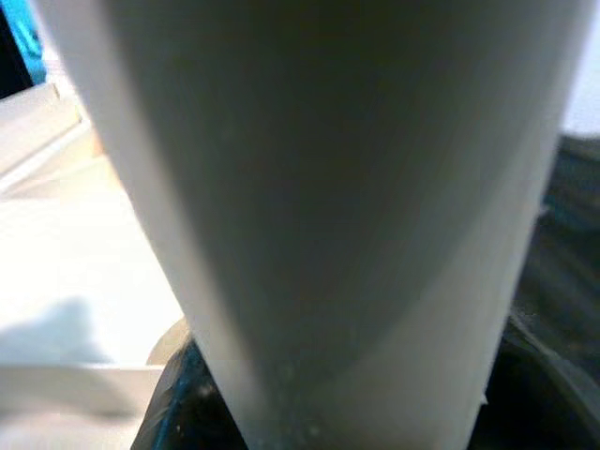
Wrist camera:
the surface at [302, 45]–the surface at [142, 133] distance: 0.02 m
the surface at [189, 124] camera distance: 0.04 m
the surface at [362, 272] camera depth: 0.05 m
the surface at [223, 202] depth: 0.04 m
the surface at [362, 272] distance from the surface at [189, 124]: 0.03 m
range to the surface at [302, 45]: 0.04 m
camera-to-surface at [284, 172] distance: 0.04 m
